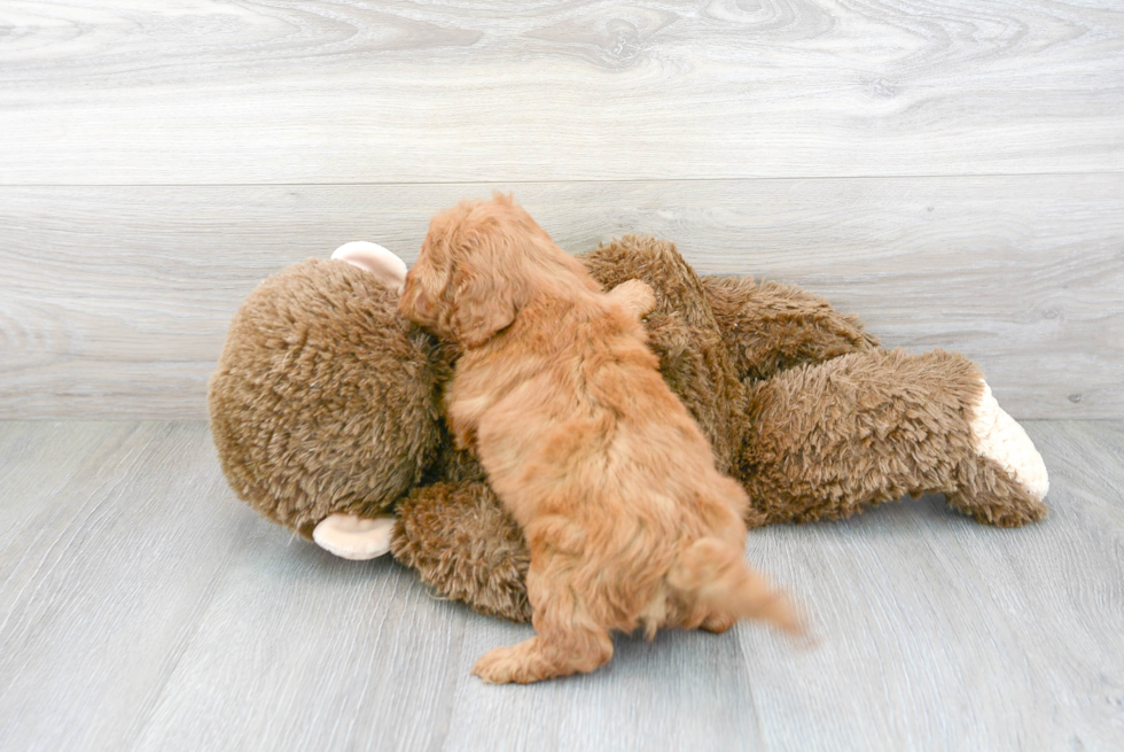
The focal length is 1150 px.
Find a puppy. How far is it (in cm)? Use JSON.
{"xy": [582, 447], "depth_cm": 71.0}
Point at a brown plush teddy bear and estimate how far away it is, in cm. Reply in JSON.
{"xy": [713, 346], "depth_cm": 86.7}
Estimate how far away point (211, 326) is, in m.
1.00
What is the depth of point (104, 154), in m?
0.95
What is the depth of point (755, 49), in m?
0.90
